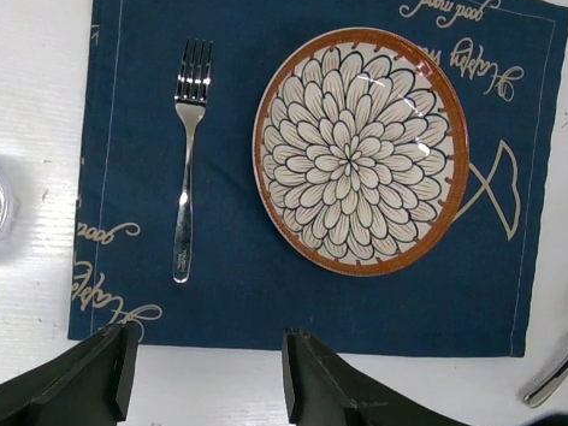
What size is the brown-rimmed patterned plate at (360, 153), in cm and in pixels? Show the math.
Physical size ≈ 20.7 cm
Edge pixels: (361, 28), (361, 274)
Size in the image = 274 - 28 = 246 px
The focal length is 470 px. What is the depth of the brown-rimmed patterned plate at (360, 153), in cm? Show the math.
Distance from the camera = focal length × physical size / size in the image = 470 × 20.7 / 246 = 39.5 cm
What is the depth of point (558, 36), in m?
0.482
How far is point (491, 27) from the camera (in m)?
0.461
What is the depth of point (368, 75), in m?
0.415
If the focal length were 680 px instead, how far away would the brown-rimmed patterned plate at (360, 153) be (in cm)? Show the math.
Distance from the camera = focal length × physical size / size in the image = 680 × 20.7 / 246 = 57.2 cm
